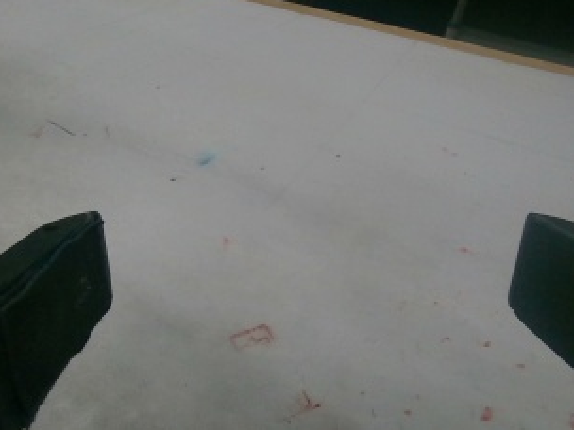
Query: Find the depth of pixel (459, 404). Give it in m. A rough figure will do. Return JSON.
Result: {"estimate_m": 0.13}
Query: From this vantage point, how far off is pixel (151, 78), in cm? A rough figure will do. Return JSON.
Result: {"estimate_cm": 28}
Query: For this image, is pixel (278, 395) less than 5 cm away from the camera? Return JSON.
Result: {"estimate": false}
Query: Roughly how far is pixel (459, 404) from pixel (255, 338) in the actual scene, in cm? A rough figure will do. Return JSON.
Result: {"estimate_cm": 7}
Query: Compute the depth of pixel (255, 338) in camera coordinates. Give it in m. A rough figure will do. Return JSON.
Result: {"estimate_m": 0.14}
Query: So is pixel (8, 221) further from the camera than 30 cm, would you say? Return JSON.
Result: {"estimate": false}
